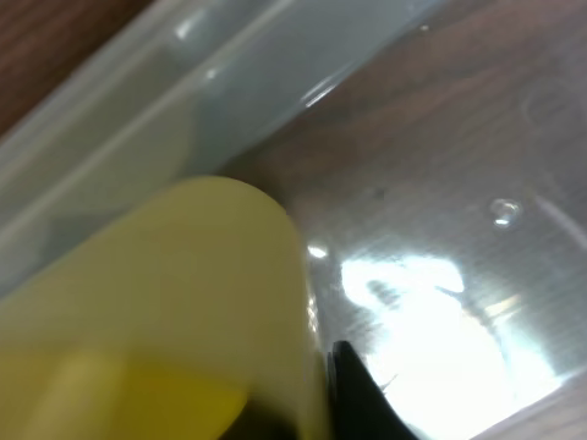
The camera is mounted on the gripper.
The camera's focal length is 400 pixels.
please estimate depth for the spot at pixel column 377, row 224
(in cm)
I'd estimate 15.8cm.
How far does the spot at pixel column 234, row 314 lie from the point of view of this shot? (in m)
That's 0.164m.
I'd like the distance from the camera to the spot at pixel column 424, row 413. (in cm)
It's roughly 17.3cm from the lens.
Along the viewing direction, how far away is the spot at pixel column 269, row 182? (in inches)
It's about 6.2in away.
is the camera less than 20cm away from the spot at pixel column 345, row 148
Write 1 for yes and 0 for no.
1
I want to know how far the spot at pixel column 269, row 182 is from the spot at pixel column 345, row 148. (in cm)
Somewhere around 3.2cm.
